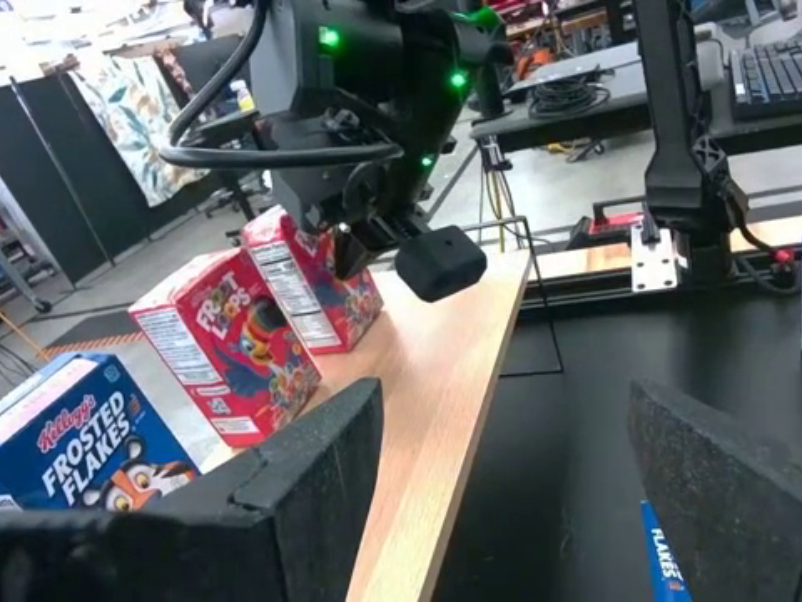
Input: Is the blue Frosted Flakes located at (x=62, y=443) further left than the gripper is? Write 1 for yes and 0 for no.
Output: 1
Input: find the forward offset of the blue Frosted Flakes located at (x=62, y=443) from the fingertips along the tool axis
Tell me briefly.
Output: Something like 0.106 metres.
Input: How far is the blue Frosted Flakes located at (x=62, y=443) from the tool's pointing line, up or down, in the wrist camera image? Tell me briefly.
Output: 0.084 metres down relative to the gripper axis.
